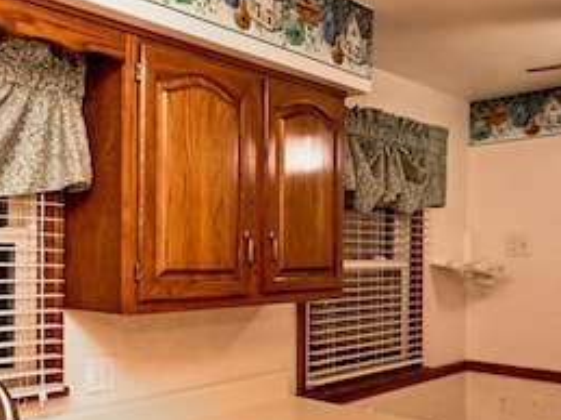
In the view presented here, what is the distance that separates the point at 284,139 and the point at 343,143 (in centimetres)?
36

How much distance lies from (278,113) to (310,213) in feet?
1.17

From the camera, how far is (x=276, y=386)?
2.62 metres

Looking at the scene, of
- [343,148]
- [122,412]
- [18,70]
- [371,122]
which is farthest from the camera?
[371,122]

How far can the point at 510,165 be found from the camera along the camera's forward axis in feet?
13.6

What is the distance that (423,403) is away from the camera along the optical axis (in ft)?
12.1

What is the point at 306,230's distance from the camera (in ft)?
7.51

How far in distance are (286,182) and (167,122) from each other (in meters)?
0.54

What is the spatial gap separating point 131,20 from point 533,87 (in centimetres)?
288

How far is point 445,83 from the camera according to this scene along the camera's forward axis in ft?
12.7

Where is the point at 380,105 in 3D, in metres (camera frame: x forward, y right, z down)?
(3.49, 0.44, -0.50)

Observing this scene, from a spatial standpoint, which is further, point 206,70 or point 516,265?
point 516,265

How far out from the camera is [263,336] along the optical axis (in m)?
2.61

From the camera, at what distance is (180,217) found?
1.82 m

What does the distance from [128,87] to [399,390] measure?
7.79 feet

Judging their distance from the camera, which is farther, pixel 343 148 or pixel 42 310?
pixel 343 148

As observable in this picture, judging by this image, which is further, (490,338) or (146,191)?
(490,338)

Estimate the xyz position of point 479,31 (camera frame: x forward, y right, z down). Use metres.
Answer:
(3.03, 0.76, -0.70)

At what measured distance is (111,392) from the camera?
6.39 ft

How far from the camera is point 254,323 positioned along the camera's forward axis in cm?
257

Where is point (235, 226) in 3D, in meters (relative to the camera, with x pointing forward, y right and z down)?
(1.99, -0.15, 0.05)

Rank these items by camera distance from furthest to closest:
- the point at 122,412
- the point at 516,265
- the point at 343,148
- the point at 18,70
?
the point at 516,265 → the point at 343,148 → the point at 122,412 → the point at 18,70

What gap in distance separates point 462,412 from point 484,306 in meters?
0.64
